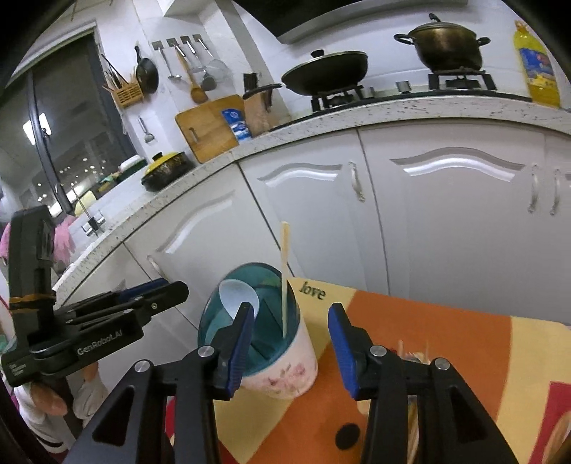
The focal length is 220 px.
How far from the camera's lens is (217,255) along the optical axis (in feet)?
2.351

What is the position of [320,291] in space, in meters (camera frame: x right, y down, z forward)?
(0.057, 0.067, 0.379)

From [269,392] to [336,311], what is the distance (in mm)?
166

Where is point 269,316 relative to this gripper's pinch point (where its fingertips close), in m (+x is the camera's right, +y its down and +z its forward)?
(-0.022, 0.039, 0.129)

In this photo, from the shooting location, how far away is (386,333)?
26.5cm

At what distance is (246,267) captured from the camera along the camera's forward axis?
247mm

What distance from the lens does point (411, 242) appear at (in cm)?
52.4

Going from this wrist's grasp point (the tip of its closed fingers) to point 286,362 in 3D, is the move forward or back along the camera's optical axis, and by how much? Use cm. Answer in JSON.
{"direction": "forward", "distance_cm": 5.6}

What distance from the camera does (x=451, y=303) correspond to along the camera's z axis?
21.55 inches

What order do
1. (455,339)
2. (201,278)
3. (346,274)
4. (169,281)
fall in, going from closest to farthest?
(455,339), (169,281), (201,278), (346,274)

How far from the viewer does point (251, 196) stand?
791 millimetres

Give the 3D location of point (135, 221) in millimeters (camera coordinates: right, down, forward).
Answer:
(-404, -85, 479)

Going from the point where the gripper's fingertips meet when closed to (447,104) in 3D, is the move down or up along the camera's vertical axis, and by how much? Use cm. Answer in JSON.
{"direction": "up", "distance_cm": 30.1}

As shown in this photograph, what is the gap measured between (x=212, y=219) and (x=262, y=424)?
1.999 ft

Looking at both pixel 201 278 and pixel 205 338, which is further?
pixel 201 278

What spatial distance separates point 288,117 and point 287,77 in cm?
51.3

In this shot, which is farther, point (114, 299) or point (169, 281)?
point (169, 281)

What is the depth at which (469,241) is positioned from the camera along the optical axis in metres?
0.400

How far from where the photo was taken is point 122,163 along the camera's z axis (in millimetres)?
883

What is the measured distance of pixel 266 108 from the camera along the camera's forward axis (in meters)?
0.881

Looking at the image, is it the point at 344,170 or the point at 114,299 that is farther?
the point at 344,170

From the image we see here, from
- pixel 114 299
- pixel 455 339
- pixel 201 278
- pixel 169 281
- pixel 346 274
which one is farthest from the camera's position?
pixel 346 274

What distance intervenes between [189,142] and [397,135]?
84.5 centimetres

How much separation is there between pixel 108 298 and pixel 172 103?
102.0cm

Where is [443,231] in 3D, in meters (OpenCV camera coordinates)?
(0.382, -0.055, 0.438)

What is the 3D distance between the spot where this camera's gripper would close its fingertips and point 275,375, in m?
0.095

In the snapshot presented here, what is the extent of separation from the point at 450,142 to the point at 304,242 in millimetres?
596
